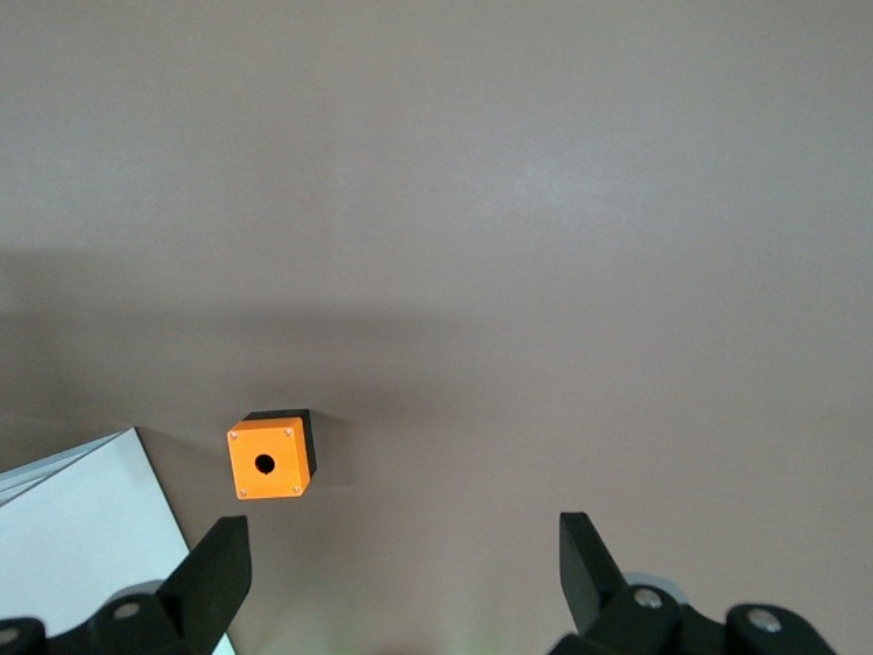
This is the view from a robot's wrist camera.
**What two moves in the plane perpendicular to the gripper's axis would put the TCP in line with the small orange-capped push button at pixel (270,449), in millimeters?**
162 millimeters to the left, 109 millimeters down

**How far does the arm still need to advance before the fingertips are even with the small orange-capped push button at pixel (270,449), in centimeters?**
38 centimeters

